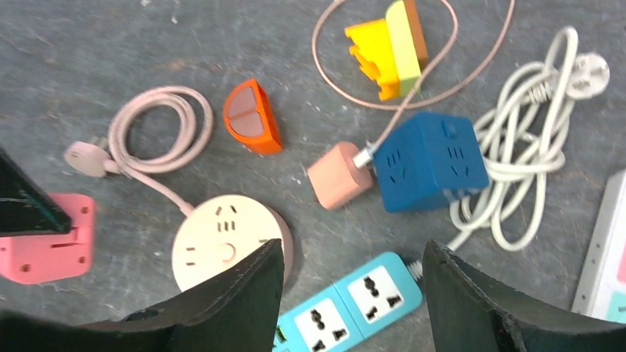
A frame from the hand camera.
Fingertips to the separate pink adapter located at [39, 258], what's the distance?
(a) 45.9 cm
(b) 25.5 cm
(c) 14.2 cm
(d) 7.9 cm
(b) 25.5 cm

